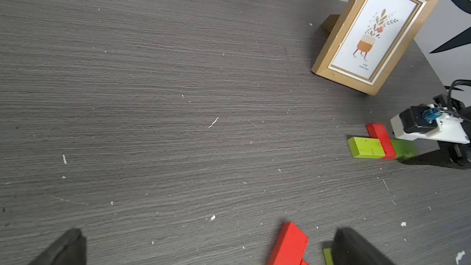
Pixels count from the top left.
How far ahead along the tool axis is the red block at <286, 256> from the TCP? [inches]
5.0
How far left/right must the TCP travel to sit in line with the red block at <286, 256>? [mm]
94 to the right
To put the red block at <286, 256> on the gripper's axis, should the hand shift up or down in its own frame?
down
